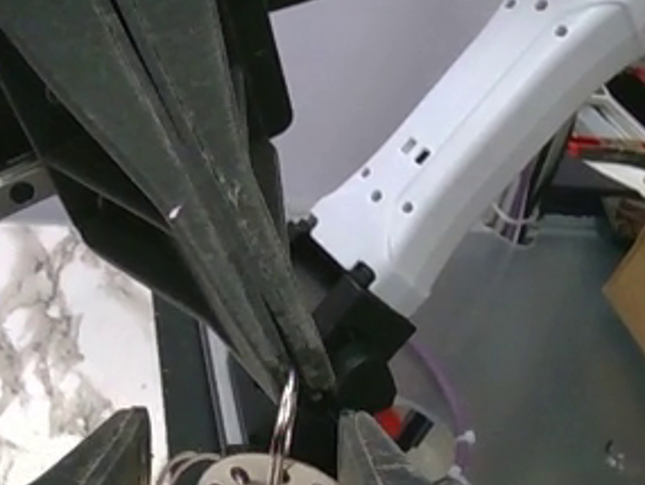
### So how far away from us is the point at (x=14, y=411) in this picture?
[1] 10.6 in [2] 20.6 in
2

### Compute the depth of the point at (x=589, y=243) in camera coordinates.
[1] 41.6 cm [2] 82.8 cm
2

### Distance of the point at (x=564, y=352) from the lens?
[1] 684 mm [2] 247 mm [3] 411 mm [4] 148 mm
1

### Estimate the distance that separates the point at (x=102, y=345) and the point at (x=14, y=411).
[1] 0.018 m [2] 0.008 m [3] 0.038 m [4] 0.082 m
4

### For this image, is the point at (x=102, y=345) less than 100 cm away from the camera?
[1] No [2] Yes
2

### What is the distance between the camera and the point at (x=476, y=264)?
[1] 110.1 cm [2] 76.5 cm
2

